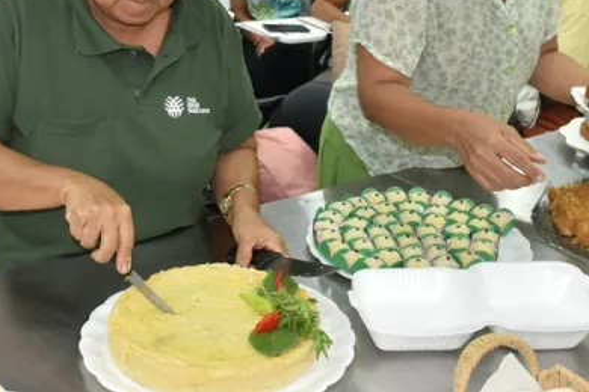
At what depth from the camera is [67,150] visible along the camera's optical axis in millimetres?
1836

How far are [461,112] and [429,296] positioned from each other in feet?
1.94

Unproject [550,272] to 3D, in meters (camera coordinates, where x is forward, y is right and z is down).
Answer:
(1.67, 0.48, 0.14)

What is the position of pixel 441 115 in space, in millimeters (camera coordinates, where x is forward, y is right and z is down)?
(2058, 349, -193)

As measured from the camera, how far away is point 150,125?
1868 millimetres

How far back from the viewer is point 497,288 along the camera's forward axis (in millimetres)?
1634

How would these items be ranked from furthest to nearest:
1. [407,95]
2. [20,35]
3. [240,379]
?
[407,95]
[20,35]
[240,379]

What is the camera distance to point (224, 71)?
6.50 feet

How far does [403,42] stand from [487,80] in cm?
35

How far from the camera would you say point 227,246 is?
6.32 ft

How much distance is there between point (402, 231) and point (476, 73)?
0.73 m

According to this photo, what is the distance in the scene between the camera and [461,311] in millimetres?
1557

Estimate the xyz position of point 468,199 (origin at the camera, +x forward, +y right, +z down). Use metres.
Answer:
(2.06, 0.41, 0.01)

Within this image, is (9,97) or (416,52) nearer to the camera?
(9,97)

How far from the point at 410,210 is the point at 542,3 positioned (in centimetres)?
91

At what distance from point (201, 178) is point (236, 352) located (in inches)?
25.6

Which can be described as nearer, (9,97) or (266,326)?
(266,326)

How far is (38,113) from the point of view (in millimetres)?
1815

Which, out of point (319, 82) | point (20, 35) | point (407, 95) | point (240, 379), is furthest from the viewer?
point (319, 82)

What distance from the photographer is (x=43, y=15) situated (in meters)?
1.80

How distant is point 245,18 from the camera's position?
6.28 m

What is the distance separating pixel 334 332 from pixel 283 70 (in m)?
3.87

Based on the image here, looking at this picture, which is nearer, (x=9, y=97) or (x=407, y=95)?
(x=9, y=97)
